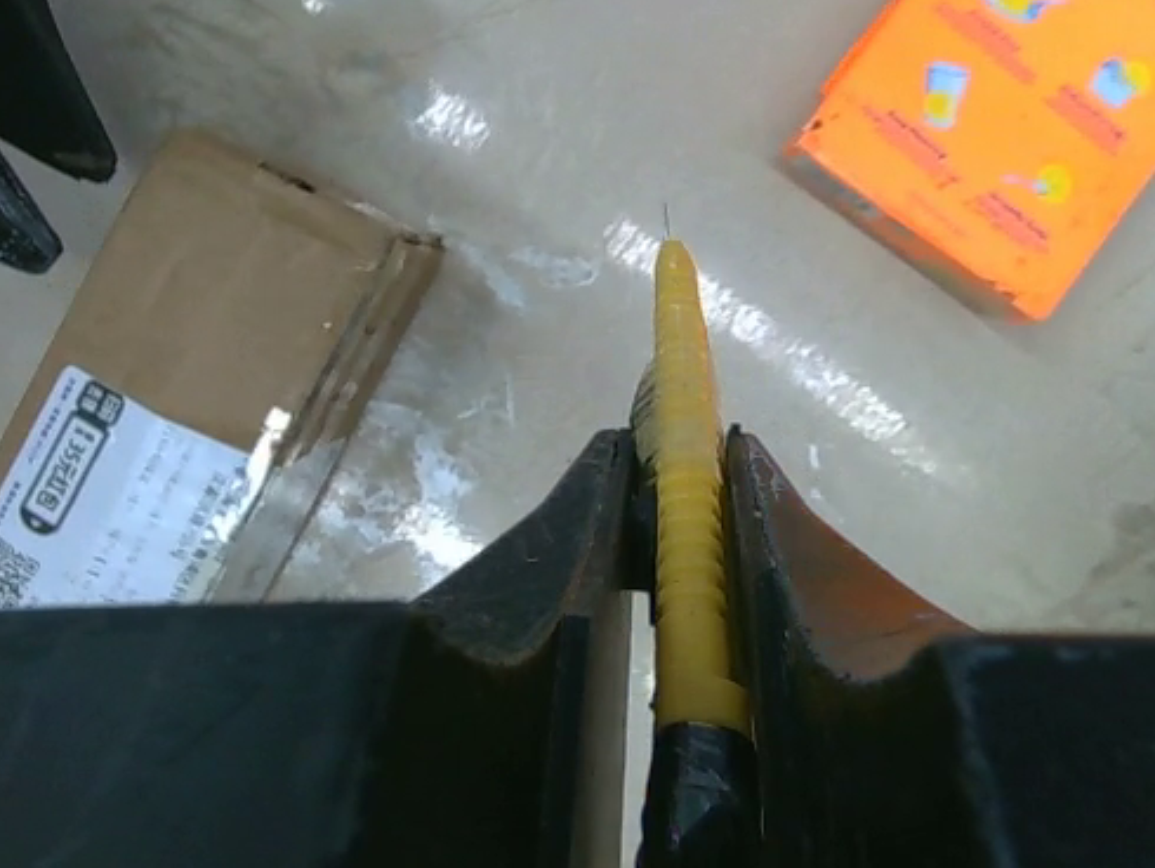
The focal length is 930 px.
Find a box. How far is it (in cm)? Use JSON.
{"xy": [1024, 88], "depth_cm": 30.5}
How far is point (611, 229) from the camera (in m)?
0.339
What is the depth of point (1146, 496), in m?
0.358
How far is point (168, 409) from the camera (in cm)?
25.6
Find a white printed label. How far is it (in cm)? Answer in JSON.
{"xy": [116, 503], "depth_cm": 25.3}
